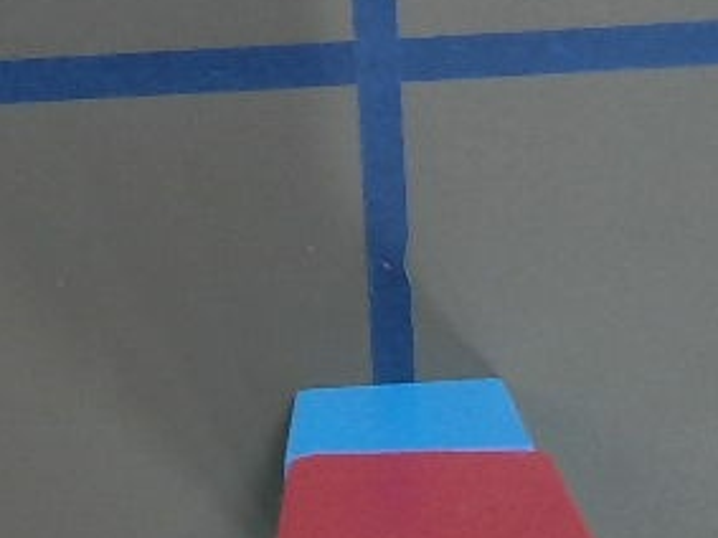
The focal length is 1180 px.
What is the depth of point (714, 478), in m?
0.276
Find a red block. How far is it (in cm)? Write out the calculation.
Location: (465, 506)
Edge pixels: (284, 512), (573, 503)
Apparent span = sqrt((573 - 284)**2 + (512 - 503)**2) = 289 px
True span ~ 4.9 cm
Depth = focal length * true span / apparent span = 1180 * 4.9 / 289 = 20.0 cm
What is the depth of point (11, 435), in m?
0.276
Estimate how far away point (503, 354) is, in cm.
27.4
